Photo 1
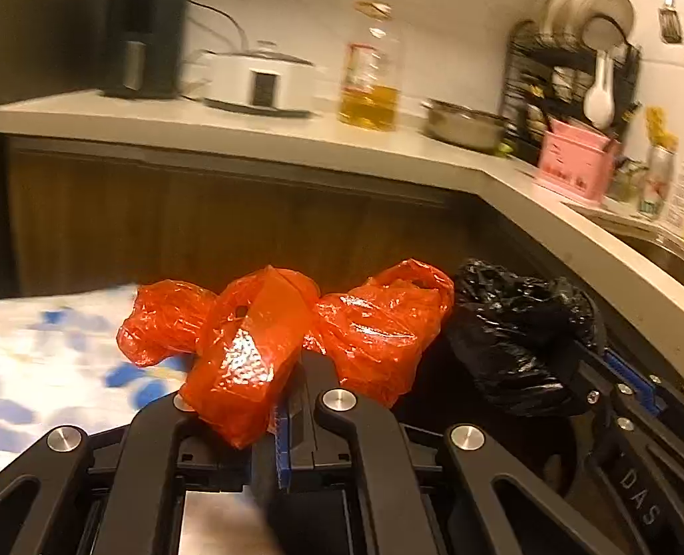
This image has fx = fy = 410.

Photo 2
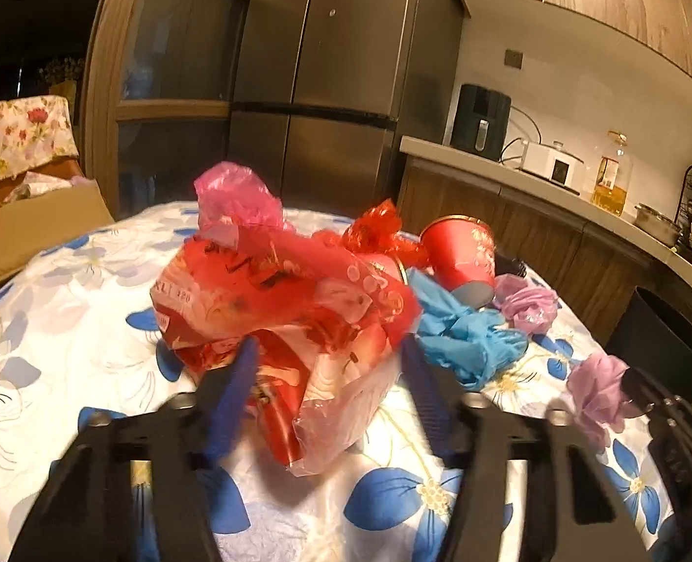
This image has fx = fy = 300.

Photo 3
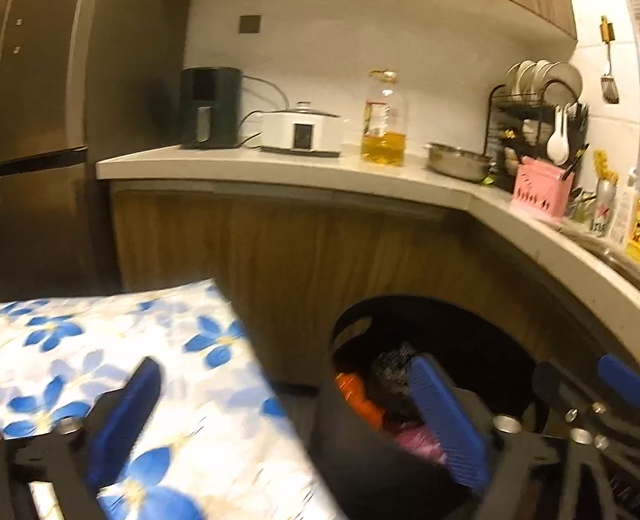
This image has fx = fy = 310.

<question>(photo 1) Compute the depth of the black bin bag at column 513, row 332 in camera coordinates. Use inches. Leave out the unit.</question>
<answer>6.6</answer>
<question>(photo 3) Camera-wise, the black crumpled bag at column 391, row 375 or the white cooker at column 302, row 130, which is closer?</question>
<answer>black crumpled bag</answer>
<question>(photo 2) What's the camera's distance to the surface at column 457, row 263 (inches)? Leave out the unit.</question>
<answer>10.6</answer>
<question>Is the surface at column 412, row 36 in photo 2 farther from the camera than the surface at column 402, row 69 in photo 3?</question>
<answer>No.</answer>
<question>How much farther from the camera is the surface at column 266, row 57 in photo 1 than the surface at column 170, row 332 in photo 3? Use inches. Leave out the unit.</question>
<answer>18.2</answer>
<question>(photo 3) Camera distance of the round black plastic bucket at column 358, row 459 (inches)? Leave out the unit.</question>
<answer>7.3</answer>
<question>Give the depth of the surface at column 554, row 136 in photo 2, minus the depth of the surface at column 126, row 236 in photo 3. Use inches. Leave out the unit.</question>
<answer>9.8</answer>
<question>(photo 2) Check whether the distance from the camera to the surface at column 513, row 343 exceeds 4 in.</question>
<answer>Yes.</answer>
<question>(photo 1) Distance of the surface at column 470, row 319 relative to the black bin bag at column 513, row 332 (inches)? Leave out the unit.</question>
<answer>0.8</answer>
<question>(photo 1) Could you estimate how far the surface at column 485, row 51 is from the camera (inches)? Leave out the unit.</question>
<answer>45.3</answer>
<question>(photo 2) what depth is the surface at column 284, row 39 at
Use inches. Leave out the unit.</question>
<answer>31.2</answer>
